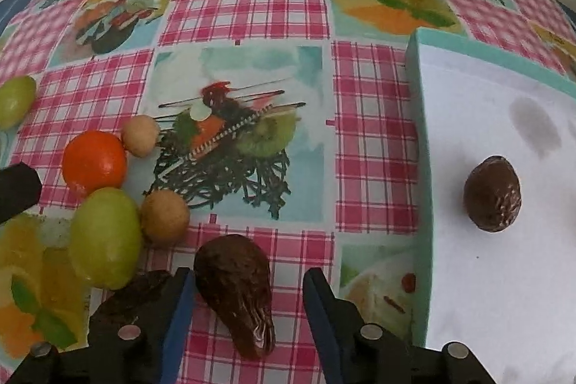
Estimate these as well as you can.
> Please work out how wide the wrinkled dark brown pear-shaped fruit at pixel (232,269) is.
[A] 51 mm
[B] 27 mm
[B]
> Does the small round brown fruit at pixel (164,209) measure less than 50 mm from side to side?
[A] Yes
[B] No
[A]
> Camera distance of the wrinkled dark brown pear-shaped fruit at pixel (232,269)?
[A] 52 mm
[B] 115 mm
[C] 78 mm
[B]
